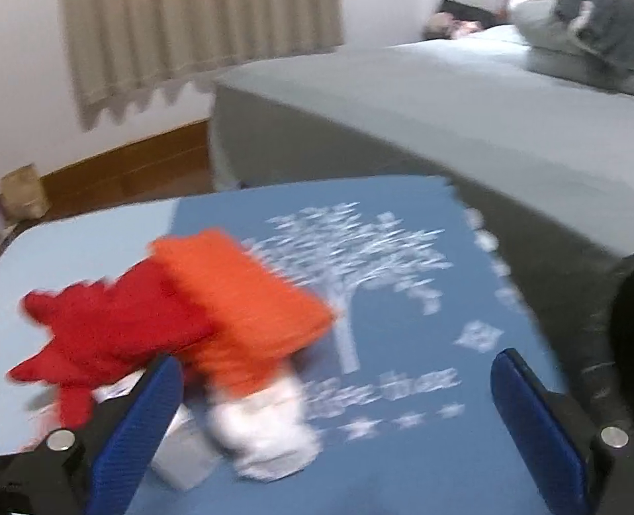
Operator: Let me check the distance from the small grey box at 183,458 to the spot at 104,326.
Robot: About 81 mm
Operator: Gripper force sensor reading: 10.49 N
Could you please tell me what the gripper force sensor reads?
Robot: The gripper force sensor reads 10.49 N.
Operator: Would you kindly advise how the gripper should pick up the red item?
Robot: Please pinch a raised fold gently and lift it slowly, so that it doesn't drag the things touching it.
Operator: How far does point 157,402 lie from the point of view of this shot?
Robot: About 93 mm
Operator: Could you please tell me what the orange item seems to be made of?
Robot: It seems to be made of a soft, fuzzy fabric.
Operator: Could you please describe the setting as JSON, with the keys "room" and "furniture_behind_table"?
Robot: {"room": "bedroom", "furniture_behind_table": "bed"}
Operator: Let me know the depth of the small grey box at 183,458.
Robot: About 184 mm
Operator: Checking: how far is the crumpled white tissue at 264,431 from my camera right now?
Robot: About 193 mm
